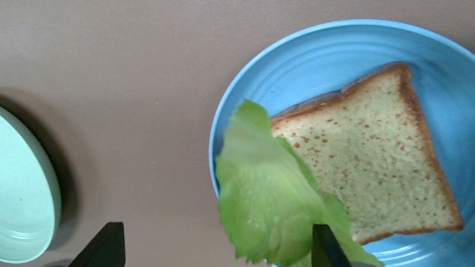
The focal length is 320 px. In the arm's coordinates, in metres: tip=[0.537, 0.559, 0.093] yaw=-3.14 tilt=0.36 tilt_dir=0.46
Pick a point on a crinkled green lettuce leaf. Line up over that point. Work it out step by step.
Crinkled green lettuce leaf: at (265, 197)
Spot straight below the gripper: (267, 159)
Error right in the picture ≈ 0.023 m
Error up in the picture ≈ 0.024 m, ignoring height (the point only appears below the landing spot because of the viewpoint)
Picture right, in the arm's axes = (cos(yaw), sin(yaw)) = (cos(-3.14), sin(-3.14)) = (-1.000, -0.002)
Picture up, in the arm's axes = (-sin(yaw), cos(yaw)) = (0.002, -1.000)
Move = error right × picture right + error up × picture up = 0.023 × (-1.000, -0.002) + 0.024 × (0.002, -1.000) = (-0.023, -0.024) m
New position = tip + move = (0.537, 0.559) + (-0.023, -0.024) = (0.514, 0.535) m
Distance to move = √((-0.023)² + (-0.024)²) = 0.033 m
Lined up to begin with (within 0.02 m)? 0.033 ≥ 0.02, so no
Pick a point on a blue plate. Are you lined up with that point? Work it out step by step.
Blue plate: at (440, 55)
Spot straight below the gripper: (267, 159)
Error right in the picture ≈ 0.105 m
Error up in the picture ≈ 0.084 m
Picture right, in the arm's axes = (cos(yaw), sin(yaw)) = (cos(-3.14), sin(-3.14)) = (-1.000, -0.002)
Picture up, in the arm's axes = (-sin(yaw), cos(yaw)) = (0.002, -1.000)
Move = error right × picture right + error up × picture up = 0.105 × (-1.000, -0.002) + 0.084 × (0.002, -1.000) = (-0.105, -0.084) m
New position = tip + move = (0.537, 0.559) + (-0.105, -0.084) = (0.432, 0.475) m
Distance to move = √((-0.105)² + (-0.084)²) = 0.134 m
Lined up (within 0.02 m)? 0.134 ≥ 0.02, so no
